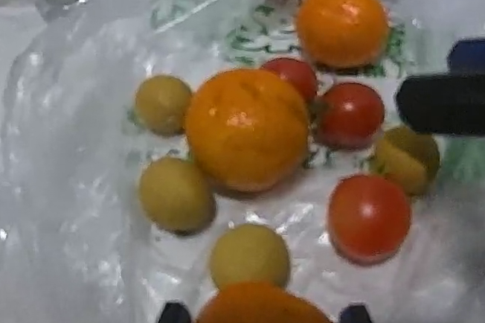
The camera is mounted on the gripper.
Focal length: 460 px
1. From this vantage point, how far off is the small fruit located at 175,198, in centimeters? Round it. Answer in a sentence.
The distance between the lens and the small fruit located at 175,198 is 15cm.
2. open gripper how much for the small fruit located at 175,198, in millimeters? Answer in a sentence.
The estimated width of the small fruit located at 175,198 is 24mm.
